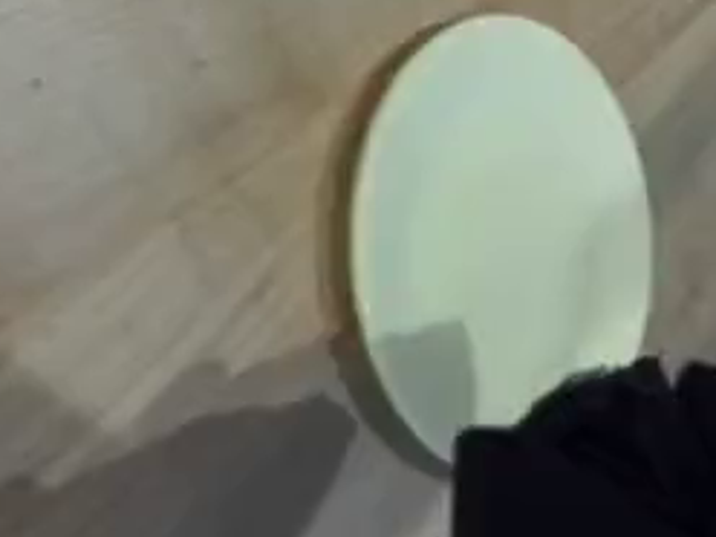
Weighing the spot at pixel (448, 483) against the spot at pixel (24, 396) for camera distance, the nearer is the spot at pixel (24, 396).
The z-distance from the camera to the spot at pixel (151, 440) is 19.8 cm.
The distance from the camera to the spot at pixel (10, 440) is 18.0 cm.
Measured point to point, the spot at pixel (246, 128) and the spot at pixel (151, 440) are 6.4 cm apart.
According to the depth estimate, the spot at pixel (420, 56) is 24.2 cm from the camera.
